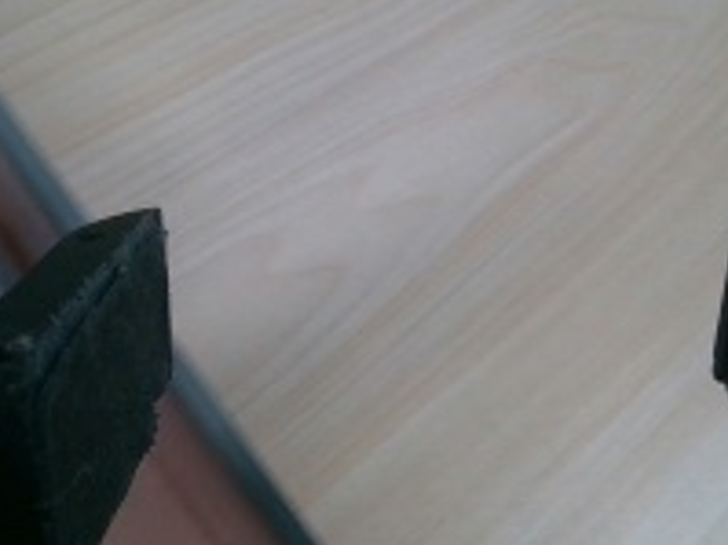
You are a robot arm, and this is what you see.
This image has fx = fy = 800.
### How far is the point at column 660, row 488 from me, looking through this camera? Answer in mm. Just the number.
241

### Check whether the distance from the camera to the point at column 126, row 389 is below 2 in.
No.

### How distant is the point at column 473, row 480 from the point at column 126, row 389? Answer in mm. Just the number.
167

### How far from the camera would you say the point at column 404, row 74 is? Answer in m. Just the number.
0.283

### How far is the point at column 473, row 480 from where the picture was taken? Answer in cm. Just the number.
23.4

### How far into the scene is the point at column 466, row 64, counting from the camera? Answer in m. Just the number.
0.290

